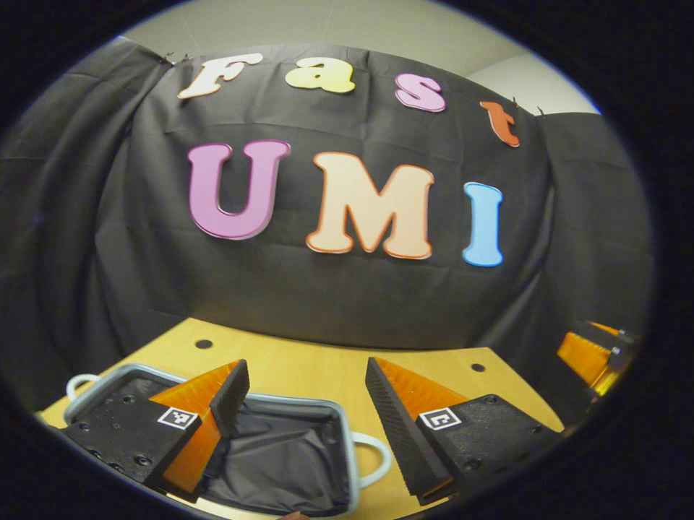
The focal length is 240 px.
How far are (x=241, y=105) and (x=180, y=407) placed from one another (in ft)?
2.58

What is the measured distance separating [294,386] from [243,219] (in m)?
0.50

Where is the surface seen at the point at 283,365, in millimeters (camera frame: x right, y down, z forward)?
(-153, 309, 522)

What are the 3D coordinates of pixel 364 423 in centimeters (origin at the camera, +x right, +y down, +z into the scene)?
(5.4, 37.3, 35.8)

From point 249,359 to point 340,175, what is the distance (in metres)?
0.60

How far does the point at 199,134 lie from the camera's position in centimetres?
50.0

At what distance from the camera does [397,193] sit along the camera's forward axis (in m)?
0.59

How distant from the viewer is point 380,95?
551mm

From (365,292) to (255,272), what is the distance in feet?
1.04

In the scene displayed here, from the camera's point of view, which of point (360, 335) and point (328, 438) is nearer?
point (328, 438)

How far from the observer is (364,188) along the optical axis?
1.899ft

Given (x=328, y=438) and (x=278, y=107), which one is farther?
(x=278, y=107)

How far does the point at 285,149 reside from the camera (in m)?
0.53

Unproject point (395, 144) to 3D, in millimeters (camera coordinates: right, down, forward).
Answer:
(153, -375, 580)

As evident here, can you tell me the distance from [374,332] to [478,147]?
0.80 m

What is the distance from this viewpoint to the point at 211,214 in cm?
55.5

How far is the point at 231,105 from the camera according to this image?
1.615 feet

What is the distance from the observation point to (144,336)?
0.63m

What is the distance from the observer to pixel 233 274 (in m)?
0.61

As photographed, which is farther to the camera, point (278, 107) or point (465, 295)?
point (465, 295)

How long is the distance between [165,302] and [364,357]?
27.79 inches
